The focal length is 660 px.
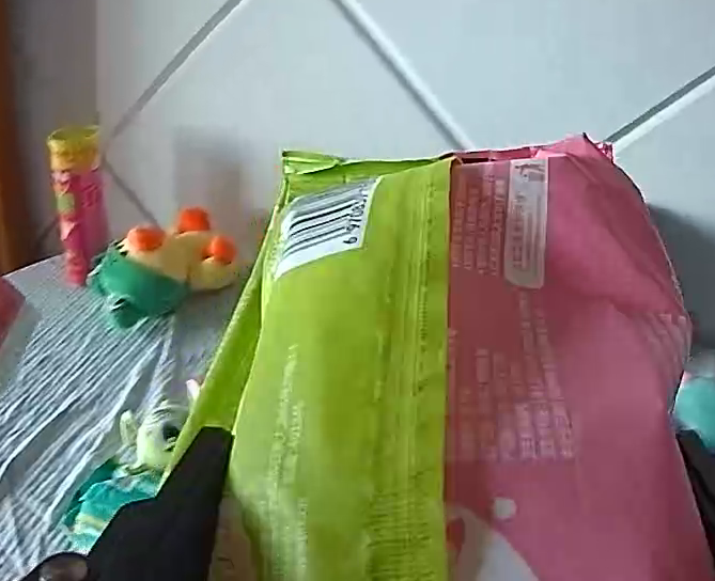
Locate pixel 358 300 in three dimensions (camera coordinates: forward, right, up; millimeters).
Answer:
(108, 0, -2)

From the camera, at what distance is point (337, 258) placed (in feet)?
0.380

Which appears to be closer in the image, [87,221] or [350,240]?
[350,240]

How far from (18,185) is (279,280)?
928 millimetres

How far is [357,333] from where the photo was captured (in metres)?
0.104

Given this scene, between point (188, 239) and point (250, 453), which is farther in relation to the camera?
point (188, 239)

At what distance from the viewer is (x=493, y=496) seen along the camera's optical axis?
0.085 meters

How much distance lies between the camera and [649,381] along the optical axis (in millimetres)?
93

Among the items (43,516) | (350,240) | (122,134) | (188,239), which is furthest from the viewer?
(122,134)

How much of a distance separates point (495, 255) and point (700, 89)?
2.235 feet

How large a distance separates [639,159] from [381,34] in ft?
1.097

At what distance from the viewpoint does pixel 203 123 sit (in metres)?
0.825

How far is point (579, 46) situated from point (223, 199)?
494 millimetres

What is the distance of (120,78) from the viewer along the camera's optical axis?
822 mm

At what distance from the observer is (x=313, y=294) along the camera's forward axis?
0.112 metres

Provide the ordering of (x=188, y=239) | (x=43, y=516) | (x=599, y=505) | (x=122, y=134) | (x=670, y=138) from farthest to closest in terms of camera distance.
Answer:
1. (x=122, y=134)
2. (x=188, y=239)
3. (x=670, y=138)
4. (x=43, y=516)
5. (x=599, y=505)

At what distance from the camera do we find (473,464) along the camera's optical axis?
0.088m

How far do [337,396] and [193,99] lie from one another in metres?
0.789

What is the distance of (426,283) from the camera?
10.8 cm

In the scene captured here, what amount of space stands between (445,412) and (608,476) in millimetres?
25

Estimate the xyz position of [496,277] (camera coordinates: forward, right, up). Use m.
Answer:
(0.108, 0.023, 0.002)

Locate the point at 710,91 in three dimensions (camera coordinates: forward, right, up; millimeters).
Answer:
(642, 395, 226)

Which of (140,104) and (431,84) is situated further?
(140,104)
